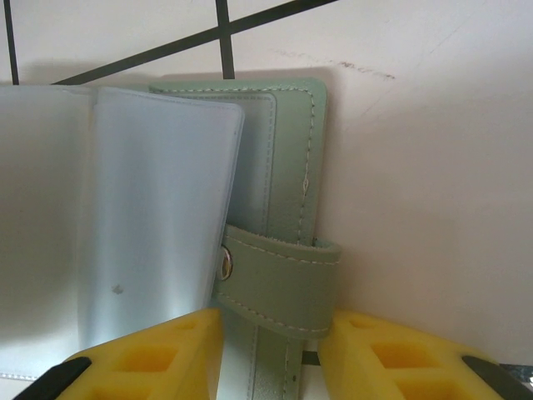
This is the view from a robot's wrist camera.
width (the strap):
0.028 m.
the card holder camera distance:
0.090 m.
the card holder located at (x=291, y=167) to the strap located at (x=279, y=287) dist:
0.032 m.
